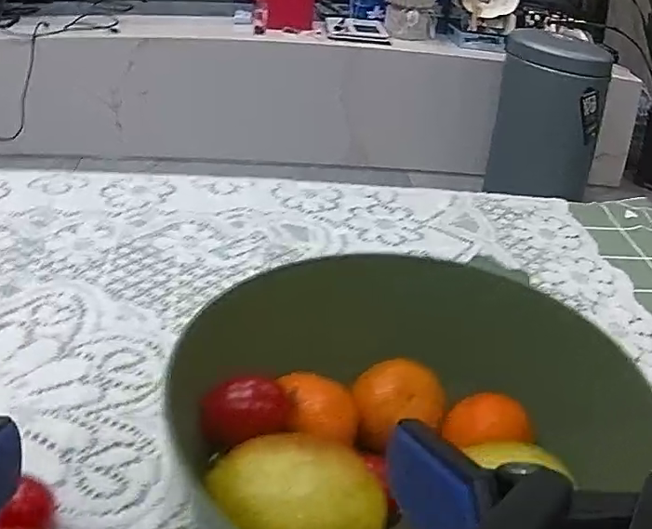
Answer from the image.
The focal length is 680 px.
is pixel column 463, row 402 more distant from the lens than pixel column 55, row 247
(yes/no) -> No.
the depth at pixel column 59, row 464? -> About 29.6 centimeters.
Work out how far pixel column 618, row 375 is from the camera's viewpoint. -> About 27.9 centimeters.
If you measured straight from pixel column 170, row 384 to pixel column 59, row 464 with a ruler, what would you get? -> About 10.3 centimeters.
